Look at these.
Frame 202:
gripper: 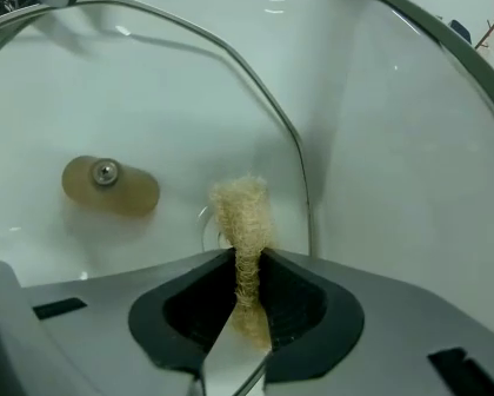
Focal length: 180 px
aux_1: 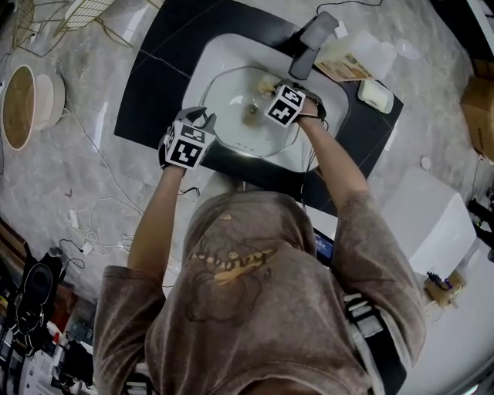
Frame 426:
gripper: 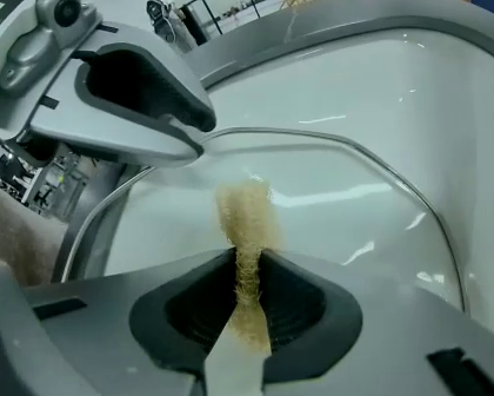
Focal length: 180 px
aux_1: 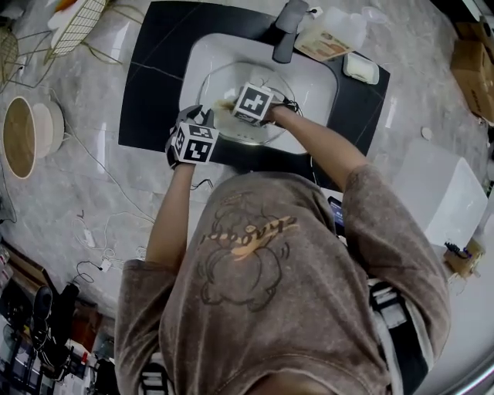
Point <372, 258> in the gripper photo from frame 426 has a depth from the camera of 14.9 centimetres.
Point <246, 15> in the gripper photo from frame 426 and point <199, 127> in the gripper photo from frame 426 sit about 408.4 centimetres from each other.
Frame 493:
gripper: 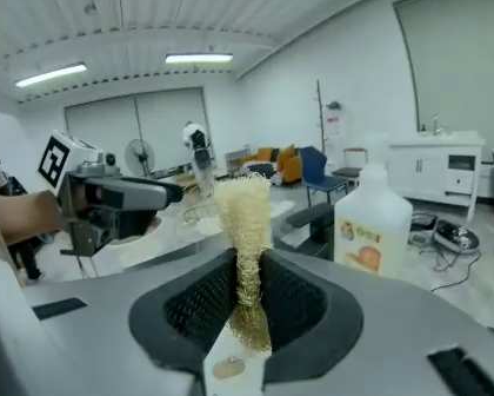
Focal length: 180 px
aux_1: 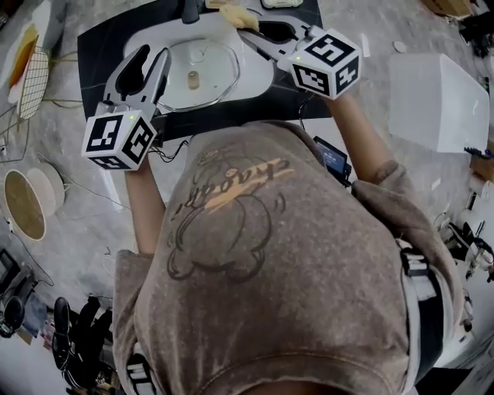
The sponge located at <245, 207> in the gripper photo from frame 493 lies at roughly 10.8 centimetres from the camera.
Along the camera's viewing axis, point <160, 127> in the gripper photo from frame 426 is 9.1 centimetres out.
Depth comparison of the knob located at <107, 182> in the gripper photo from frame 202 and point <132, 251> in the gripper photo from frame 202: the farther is point <132, 251> in the gripper photo from frame 202.
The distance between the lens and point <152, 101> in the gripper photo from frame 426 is 11.3 centimetres.
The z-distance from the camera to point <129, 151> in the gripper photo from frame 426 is 8.3 centimetres.
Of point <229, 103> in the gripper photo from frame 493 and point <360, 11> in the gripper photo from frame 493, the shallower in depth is point <360, 11> in the gripper photo from frame 493.
